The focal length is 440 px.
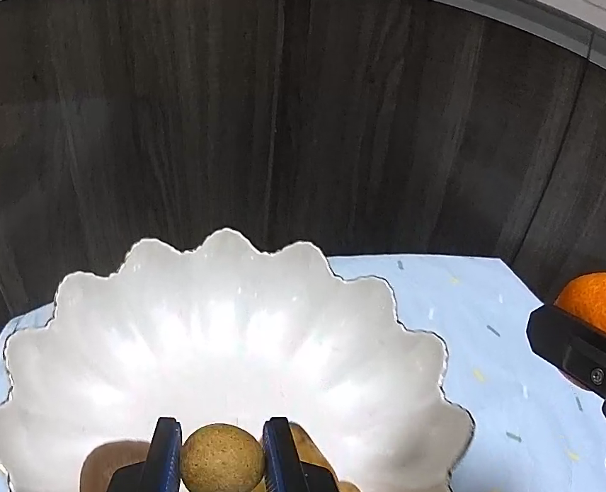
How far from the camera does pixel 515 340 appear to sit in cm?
38.4

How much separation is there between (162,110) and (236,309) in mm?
257

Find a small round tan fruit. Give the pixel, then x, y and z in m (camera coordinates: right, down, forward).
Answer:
(221, 462), at (-0.018, 0.052, 0.094)

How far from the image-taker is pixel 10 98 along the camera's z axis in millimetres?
293

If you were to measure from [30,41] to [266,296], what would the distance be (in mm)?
296

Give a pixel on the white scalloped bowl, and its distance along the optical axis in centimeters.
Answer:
(227, 328), 32.5 centimeters

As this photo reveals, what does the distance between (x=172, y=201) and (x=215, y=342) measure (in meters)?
0.266

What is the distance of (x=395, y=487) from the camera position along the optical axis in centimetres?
23.3

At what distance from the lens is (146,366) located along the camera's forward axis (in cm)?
29.1

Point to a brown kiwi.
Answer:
[107,473]

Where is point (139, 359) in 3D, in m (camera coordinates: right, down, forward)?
(-0.117, 0.081, 0.290)

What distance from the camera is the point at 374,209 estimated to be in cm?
61.1

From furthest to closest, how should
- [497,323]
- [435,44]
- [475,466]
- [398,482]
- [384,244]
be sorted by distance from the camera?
[384,244]
[435,44]
[497,323]
[475,466]
[398,482]

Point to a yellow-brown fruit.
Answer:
(309, 452)

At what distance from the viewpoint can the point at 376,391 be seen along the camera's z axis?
29.4 cm

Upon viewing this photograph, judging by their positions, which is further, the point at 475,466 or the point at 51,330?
the point at 475,466

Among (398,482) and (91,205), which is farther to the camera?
(91,205)

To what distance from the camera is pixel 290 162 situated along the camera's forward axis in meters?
0.661

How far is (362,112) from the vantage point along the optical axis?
1.810 feet

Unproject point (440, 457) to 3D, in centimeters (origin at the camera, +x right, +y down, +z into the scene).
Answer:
(8.6, 11.8, 22.4)

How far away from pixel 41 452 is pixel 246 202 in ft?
1.684
